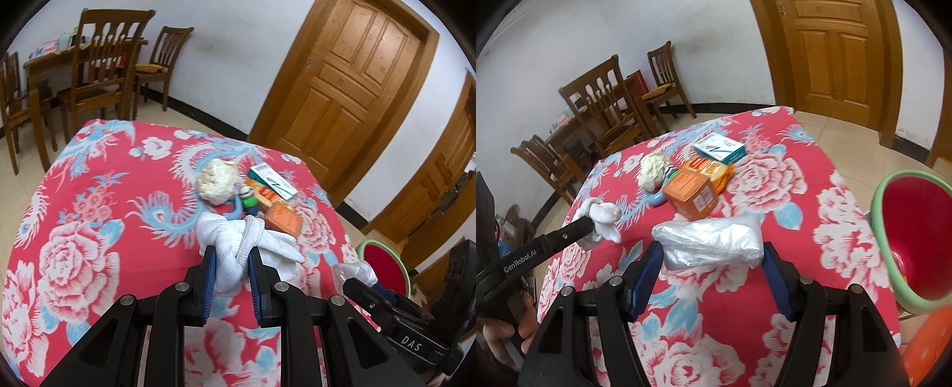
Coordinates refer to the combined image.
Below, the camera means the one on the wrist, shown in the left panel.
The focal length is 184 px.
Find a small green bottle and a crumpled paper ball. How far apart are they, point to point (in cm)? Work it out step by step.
Small green bottle: pixel (248, 199), depth: about 25.8 cm
Crumpled paper ball: pixel (215, 181), depth: about 23.9 cm
Difference across the image: about 5.0 cm
Depth difference = 25.8 - 23.9 = 1.9 cm
Total distance = sqrt(difference across the image^2 + depth difference^2) = sqrt(5.0^2 + 1.9^2) = 5.3 cm
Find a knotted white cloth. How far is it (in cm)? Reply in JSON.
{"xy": [238, 241], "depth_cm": 11.9}
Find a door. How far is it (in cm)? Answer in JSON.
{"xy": [354, 77], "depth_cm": 96.3}
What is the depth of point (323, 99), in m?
1.208
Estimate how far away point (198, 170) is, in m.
0.302
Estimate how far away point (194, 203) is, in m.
0.251
